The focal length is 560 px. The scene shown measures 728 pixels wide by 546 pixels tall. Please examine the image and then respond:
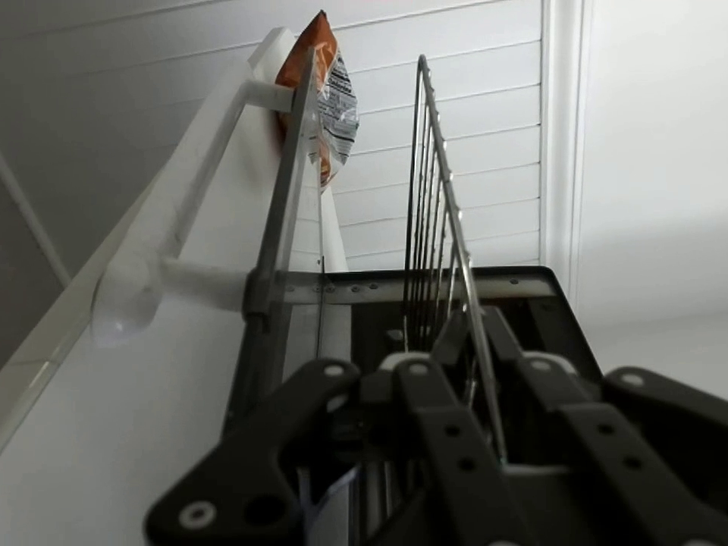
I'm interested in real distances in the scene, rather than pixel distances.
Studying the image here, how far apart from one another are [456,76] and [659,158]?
456 millimetres

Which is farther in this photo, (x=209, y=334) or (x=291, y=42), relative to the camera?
(x=291, y=42)

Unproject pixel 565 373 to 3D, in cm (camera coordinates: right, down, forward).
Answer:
(4.6, 2.3, 12.6)

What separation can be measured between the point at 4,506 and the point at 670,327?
57.96 inches

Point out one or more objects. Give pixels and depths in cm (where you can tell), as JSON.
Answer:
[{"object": "rack", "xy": [456, 220]}, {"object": "door", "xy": [290, 174], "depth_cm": 20.4}]

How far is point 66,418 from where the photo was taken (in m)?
0.15

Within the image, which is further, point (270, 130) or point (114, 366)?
point (270, 130)

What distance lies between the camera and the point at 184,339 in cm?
23.3

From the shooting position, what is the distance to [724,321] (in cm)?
133.3

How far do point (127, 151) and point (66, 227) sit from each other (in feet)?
0.87

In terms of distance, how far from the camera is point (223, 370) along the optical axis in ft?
0.90

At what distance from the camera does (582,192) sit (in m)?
1.18

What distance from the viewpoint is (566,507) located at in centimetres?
8.7

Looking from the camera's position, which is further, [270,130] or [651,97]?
[651,97]

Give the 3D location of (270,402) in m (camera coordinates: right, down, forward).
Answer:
(-0.019, 0.026, 0.112)

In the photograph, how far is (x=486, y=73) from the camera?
108.7 cm

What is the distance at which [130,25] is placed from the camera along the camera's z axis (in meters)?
1.04

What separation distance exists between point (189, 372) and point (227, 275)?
0.09m
